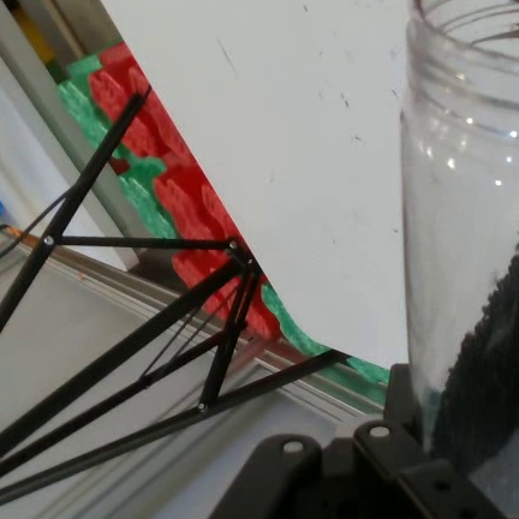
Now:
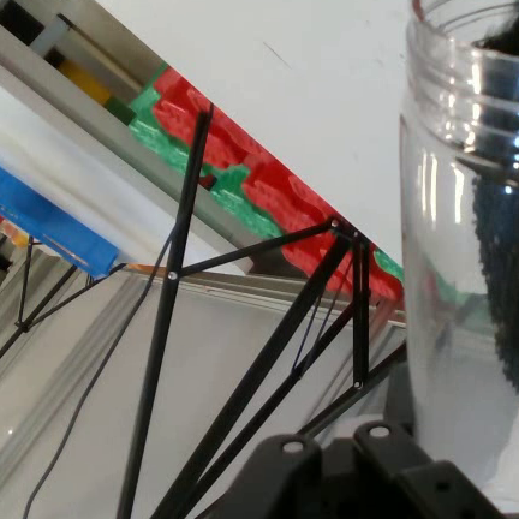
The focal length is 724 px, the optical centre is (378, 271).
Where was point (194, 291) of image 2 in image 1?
[67, 275]
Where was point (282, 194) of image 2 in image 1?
[191, 200]
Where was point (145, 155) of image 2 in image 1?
[66, 119]
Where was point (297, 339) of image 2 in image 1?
[154, 349]
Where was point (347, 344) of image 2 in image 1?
[206, 368]
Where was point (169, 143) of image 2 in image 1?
[94, 115]
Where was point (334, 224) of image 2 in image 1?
[232, 245]
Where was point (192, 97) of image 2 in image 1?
[133, 77]
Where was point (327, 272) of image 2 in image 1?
[208, 291]
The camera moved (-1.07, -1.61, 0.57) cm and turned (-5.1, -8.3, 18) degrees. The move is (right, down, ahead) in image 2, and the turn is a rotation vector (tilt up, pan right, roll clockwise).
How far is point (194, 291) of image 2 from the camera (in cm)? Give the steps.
Match in image 1: (67, 275)
Lens distortion: small
With the camera's turn undone = (67, 275) rotated by (5.1, 8.3, -18) degrees = (189, 288)
Disparity in x = 189 - 194 = -5 px, too small to triangulate
Estimated depth ≈ 221.4 cm
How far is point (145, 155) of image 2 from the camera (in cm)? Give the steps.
Match in image 1: (66, 119)
Lens distortion: small
With the camera's turn undone = (66, 119) rotated by (5.1, 8.3, -18) degrees = (139, 146)
Disparity in y = 146 - 155 = -9 px, too small to triangulate
Estimated depth ≈ 116.1 cm
